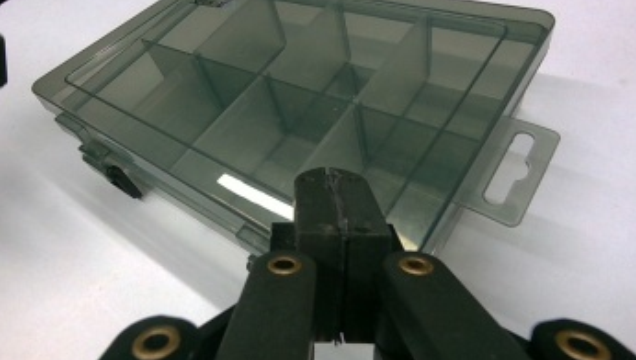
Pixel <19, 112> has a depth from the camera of 283 mm.
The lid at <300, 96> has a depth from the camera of 172 mm.
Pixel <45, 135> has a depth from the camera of 259 mm.
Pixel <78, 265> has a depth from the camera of 189 mm.
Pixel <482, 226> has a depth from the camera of 161 mm.
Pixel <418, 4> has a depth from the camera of 184 mm.
